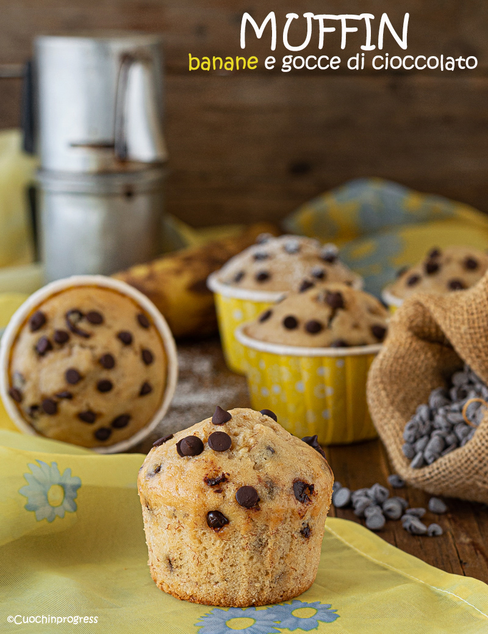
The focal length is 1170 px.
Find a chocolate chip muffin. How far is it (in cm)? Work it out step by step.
Position in the image: (235, 509)
Endpoints: (208, 603), (263, 410)
Size in pixels = √((263 - 208)² + (603 - 410)²) = 201 px
True size ≈ 7.3 cm
Distance = focal length · true size / size in pixels = 1170 · 7.3 / 201 = 42.5 cm
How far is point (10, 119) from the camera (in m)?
0.848
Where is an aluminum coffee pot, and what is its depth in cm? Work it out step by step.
Position in the image: (99, 102)
Endpoints: (96, 34), (101, 172)
Size in pixels = √((101 - 96)² + (172 - 34)²) = 138 px
True size ≈ 8.2 cm
Distance = focal length · true size / size in pixels = 1170 · 8.2 / 138 = 69.5 cm
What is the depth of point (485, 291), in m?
0.482
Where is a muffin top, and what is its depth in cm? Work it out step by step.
Position in the image: (235, 473)
Endpoints: (140, 471), (332, 475)
Size in pixels = √((332 - 140)² + (475 - 471)²) = 192 px
True size ≈ 7.0 cm
Distance = focal length · true size / size in pixels = 1170 · 7.0 / 192 = 42.7 cm
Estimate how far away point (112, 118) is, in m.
0.692
